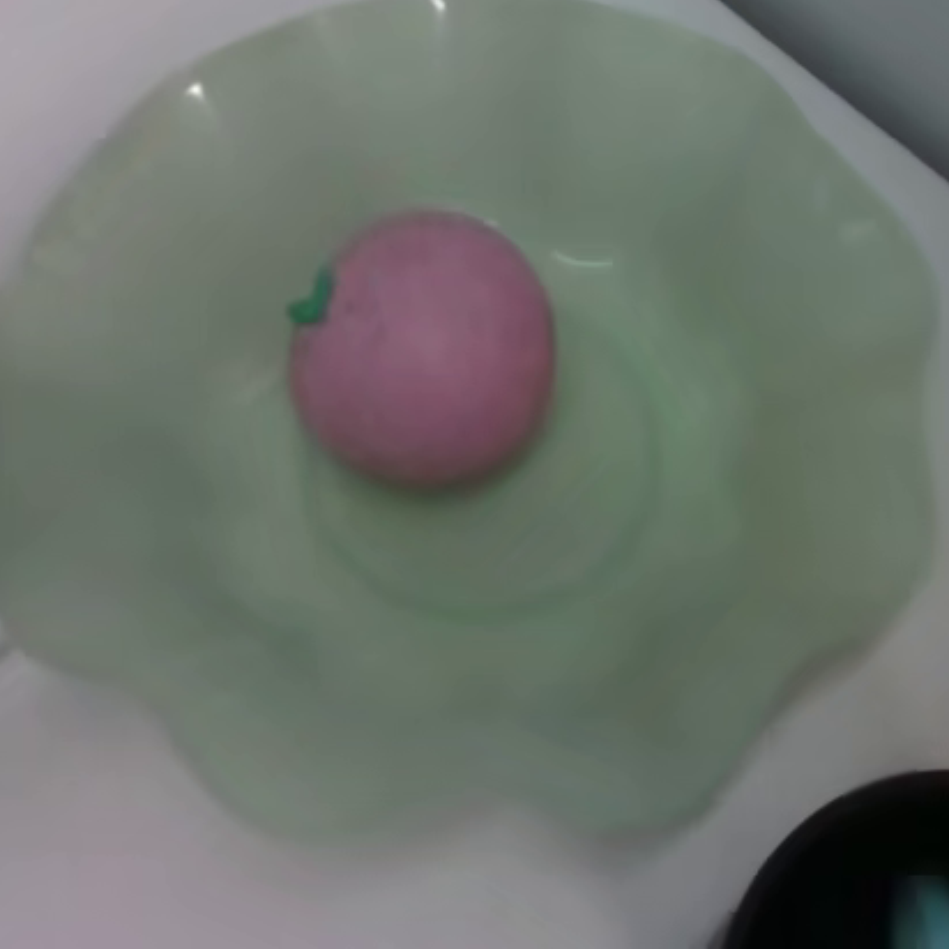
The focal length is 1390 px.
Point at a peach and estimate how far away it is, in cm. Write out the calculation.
Location: (422, 348)
Edge pixels: (421, 213), (421, 487)
Span in pixels = 487 - 213 = 274 px
Physical span ~ 6.6 cm
Depth = focal length * physical span / span in pixels = 1390 * 6.6 / 274 = 33.5 cm
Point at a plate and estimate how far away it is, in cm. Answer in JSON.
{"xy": [786, 420], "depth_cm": 34.8}
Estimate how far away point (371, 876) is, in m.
0.319
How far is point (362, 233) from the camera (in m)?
0.340
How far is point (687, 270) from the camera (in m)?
0.373
